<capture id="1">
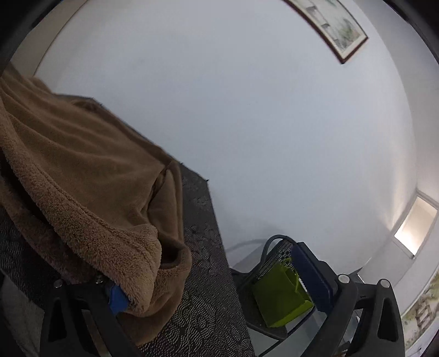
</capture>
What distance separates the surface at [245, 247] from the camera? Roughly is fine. 110 cm
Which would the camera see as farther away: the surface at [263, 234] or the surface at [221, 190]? The surface at [263, 234]
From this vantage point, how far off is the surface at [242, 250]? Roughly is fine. 111 cm
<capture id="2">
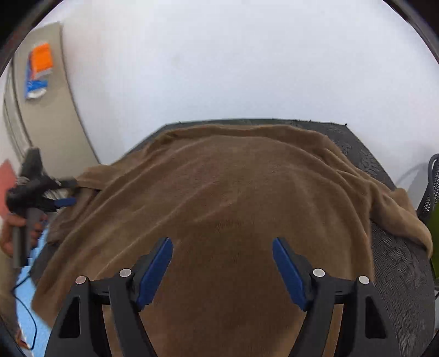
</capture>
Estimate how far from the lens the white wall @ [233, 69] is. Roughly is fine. 45 cm
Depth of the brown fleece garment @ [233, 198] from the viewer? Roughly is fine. 25 cm
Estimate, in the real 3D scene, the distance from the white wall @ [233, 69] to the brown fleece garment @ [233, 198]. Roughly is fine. 46 cm
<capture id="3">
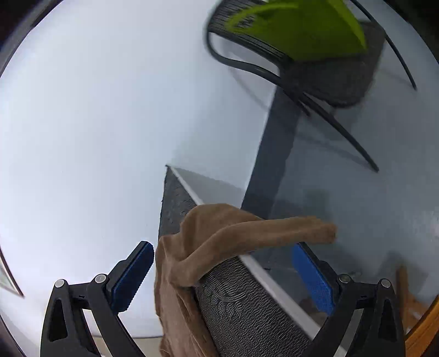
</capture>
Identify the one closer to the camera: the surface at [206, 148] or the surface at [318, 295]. The surface at [318, 295]
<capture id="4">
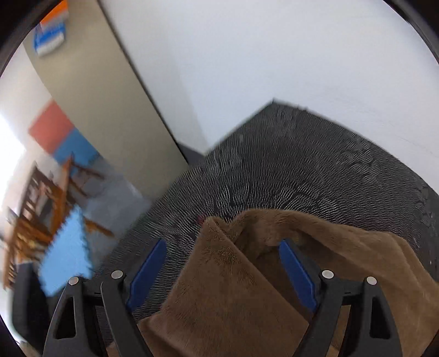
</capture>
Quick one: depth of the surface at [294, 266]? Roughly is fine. 9 cm
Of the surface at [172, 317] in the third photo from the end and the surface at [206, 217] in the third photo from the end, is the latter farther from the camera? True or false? True
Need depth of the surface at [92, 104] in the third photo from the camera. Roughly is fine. 42 cm
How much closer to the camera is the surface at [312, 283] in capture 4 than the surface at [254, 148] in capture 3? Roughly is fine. 71 cm
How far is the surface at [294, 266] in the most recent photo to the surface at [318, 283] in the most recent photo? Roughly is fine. 2 cm
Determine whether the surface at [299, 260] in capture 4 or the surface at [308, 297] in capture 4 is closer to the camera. The surface at [308, 297] in capture 4
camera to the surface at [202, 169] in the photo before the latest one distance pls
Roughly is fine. 71 cm
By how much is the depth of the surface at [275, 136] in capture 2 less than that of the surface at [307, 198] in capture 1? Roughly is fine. 65 cm
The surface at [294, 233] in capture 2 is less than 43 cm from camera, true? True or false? True
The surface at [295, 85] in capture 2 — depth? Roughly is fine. 45 cm
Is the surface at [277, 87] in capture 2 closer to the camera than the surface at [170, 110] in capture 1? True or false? True
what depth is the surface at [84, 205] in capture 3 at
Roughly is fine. 51 cm
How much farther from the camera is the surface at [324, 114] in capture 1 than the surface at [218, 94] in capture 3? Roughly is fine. 18 cm
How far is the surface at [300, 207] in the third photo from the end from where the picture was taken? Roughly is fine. 22 cm
